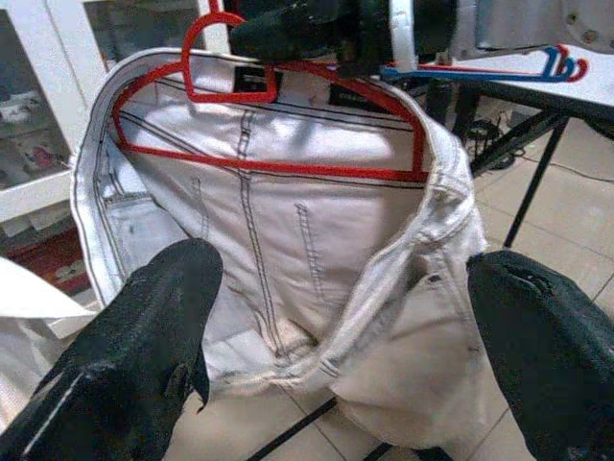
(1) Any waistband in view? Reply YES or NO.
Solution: YES
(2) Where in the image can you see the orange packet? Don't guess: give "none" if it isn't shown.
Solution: none
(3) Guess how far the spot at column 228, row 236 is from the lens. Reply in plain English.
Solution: The spot at column 228, row 236 is at a depth of 39.5 centimetres.
